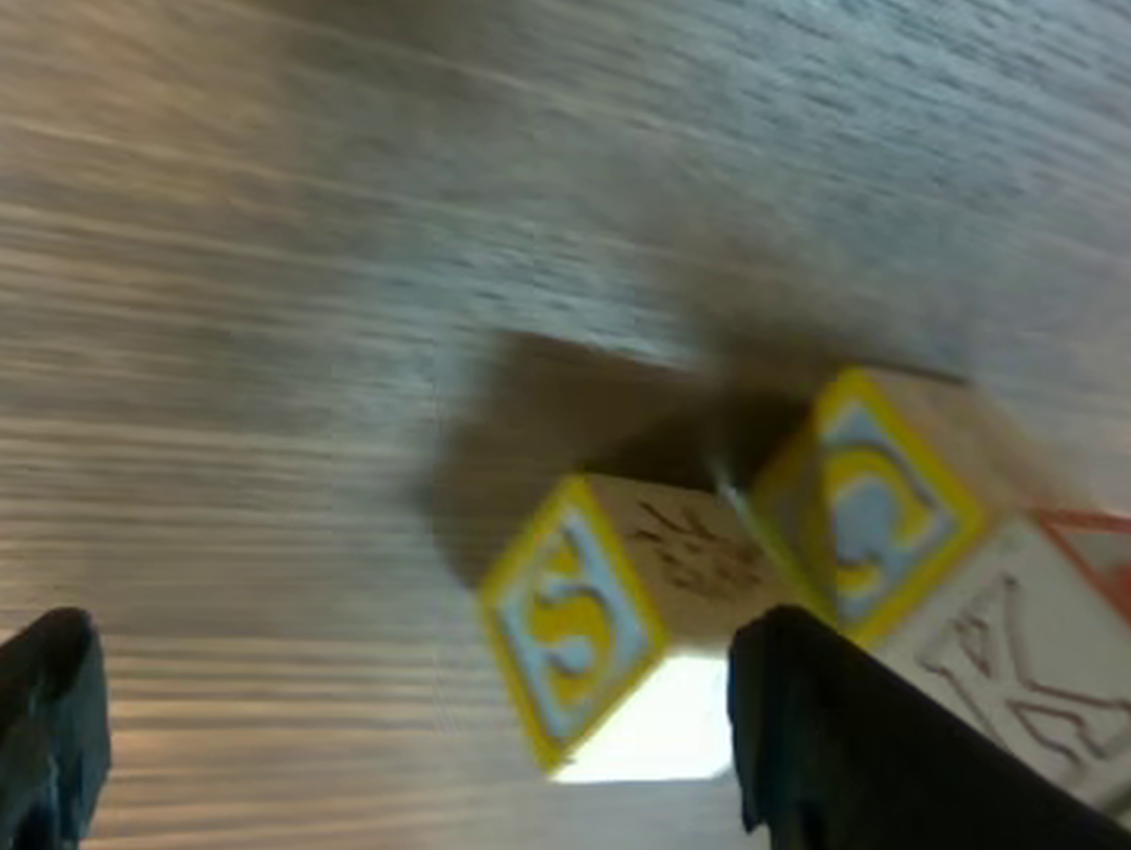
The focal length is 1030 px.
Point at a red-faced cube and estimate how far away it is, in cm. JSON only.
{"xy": [1075, 643], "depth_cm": 10.9}
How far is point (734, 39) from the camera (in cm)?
10.2
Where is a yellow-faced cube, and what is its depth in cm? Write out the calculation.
Position in the image: (633, 576)
Edges: (600, 780), (645, 483)
Size in pixels = √((645 - 600)² + (780 - 483)²) = 300 px
Actual size ≈ 3.8 cm
Distance from the camera = focal length × actual size / size in pixels = 1030 × 3.8 / 300 = 13.0 cm
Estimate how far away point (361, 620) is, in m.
0.146
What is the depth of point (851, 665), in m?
0.079
